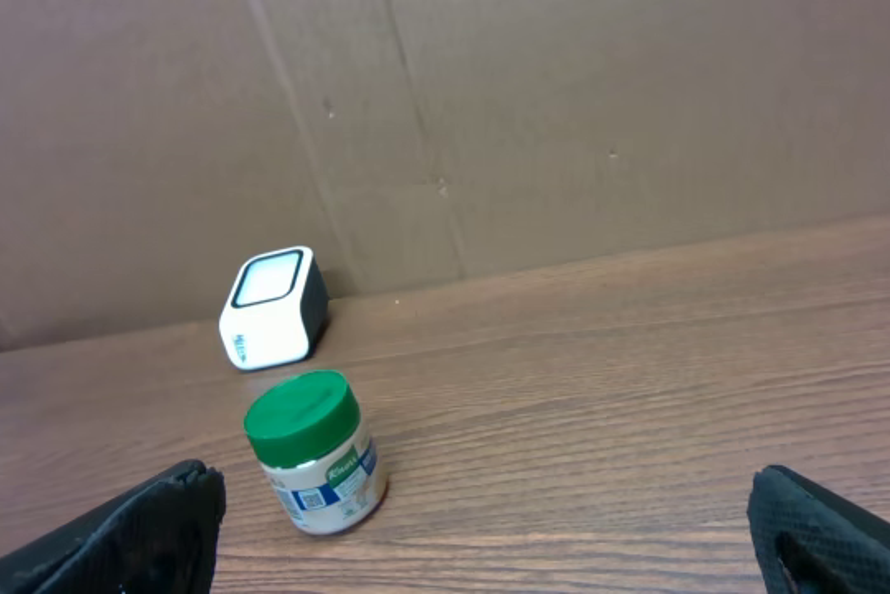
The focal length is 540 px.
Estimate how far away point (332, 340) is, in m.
0.587
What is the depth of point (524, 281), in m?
0.609
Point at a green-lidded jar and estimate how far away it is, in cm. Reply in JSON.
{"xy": [305, 428], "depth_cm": 30.2}
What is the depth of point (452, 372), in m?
0.476
